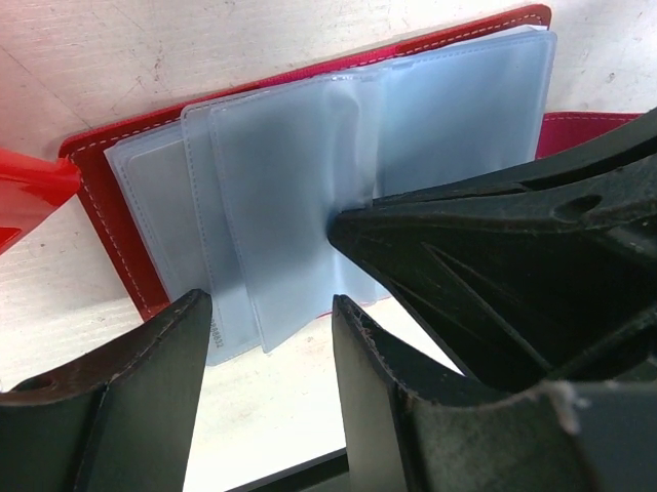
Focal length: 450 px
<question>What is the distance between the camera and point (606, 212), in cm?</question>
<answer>Looks like 9.7 cm.</answer>
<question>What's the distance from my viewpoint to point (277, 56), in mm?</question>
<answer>About 126 mm from the camera.</answer>
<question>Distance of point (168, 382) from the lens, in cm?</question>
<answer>I'd estimate 9.6 cm.</answer>
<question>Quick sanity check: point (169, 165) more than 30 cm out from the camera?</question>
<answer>Nope.</answer>
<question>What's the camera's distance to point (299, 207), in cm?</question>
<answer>I'd say 15.1 cm.</answer>
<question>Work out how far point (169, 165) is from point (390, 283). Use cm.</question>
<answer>Roughly 8.1 cm in a straight line.</answer>
